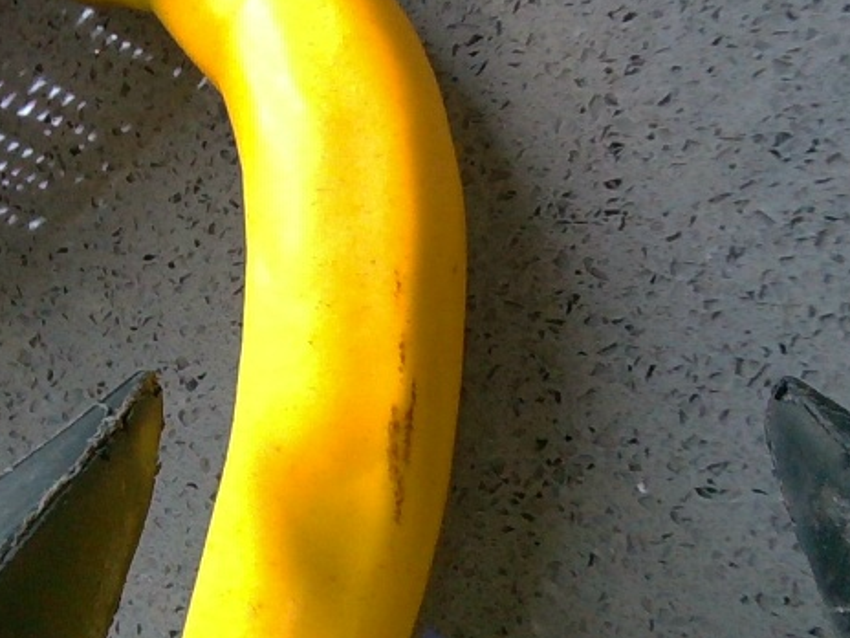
Report the horizontal and vertical correction that brings the gripper in line with the banana.
left: 21 millimeters and down: 26 millimeters

